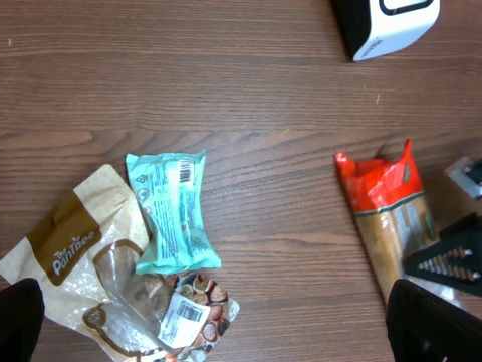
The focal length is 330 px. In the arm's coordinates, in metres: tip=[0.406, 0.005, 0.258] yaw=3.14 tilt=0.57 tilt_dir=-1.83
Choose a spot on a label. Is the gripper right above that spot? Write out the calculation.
Label: pixel (185, 318)
Going straight down, the gripper lands at: (171, 238)
Gap right in the image ≈ 0.013 m
Gap up in the image ≈ -0.074 m
Image right, in the arm's axes = (cos(yaw), sin(yaw)) = (cos(3.14), sin(3.14)) = (-1.000, 0.002)
Image up, in the arm's axes = (-sin(yaw), cos(yaw)) = (-0.002, -1.000)
Move = gap right × image right + gap up × image up = 0.013 × (-1.000, 0.002) + (-0.074) × (-0.002, -1.000) = (-0.013, 0.074) m
Target = tip + move = (0.406, 0.005) + (-0.013, 0.074) = (0.393, 0.079) m
Distance to move = √((-0.013)² + 0.074²) = 0.075 m
Lined up (within 0.02 m)? 0.075 ≥ 0.02, so no
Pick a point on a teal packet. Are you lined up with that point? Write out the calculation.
Teal packet: pixel (165, 175)
Going straight down, the gripper lands at: (171, 238)
Gap right in the image ≈ -0.008 m
Gap up in the image ≈ 0.063 m
Image right, in the arm's axes = (cos(yaw), sin(yaw)) = (cos(3.14), sin(3.14)) = (-1.000, 0.002)
Image up, in the arm's axes = (-sin(yaw), cos(yaw)) = (-0.002, -1.000)
Move = gap right × image right + gap up × image up = -0.008 × (-1.000, 0.002) + 0.063 × (-0.002, -1.000) = (0.008, -0.063) m
Target = tip + move = (0.406, 0.005) + (0.008, -0.063) = (0.414, -0.058) m
Distance to move = √(0.008² + (-0.063)²) = 0.064 m
Lined up (within 0.02 m)? 0.064 ≥ 0.02, so no
